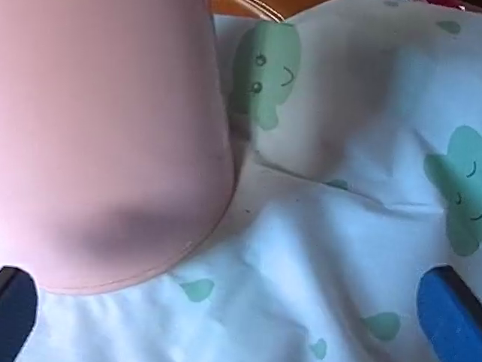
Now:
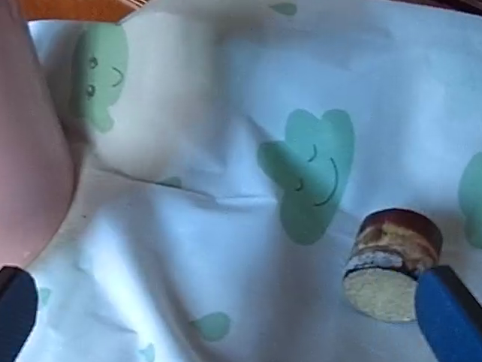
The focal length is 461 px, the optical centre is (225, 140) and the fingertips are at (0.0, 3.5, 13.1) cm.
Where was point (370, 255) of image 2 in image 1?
out of view
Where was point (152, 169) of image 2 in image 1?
[318, 169]
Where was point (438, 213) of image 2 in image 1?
out of view
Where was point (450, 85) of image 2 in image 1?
out of view
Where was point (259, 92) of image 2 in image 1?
[428, 106]
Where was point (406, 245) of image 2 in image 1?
out of view
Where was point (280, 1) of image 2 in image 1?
[445, 19]
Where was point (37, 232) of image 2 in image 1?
[201, 223]
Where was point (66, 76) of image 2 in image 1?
[229, 71]
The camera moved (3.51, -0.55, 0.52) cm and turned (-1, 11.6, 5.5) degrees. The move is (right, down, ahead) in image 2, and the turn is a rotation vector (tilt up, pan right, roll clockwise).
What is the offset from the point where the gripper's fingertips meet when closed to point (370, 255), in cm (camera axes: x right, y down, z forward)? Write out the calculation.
Same point in image 1: out of view, so can't triangulate
Depth ≈ 14.9 cm
Right of the camera ≈ 5.0 cm
Down from the camera ≈ 3.9 cm
From the fingertips = (right, down, depth) - fingertips = (5.0, 3.9, 14.9) - (0.0, 3.5, 13.1) = (5.0, 0.4, 1.8) cm
Between the fingers? no
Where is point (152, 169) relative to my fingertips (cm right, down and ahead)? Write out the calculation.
Same point in image 1: (318, 169)
Lens distortion: small
With the camera's turn undone = (318, 169) rotated by (1, -11.6, -5.5) degrees = (225, 156)
Disparity in x = 225 - 152 = 73 px
Pixels from centre = 225 - 225 = 0 px
Depth = (focal length · move right - pixels from centre · move ahead) / disparity = (461 · 3.51 - 0 · 0.52) / 73 = (1618.11 - 0) / 73 = 1618.11 / 73 = 22.2 cm
Right of the camera = (x - centre x) · depth / focal length = (152 - 225) · 22.2 / 461 = -3.5 cm
Down from the camera = (y - centre y) · depth / focal length = (169 - 140) · 22.2 / 461 = 1.4 cm
From the fingertips = (right, down, depth) - fingertips = (-3.5, 1.4, 22.2) - (0.0, 3.5, 13.1) = (-3.5, -2.1, 9.1) cm
Between the fingers? no
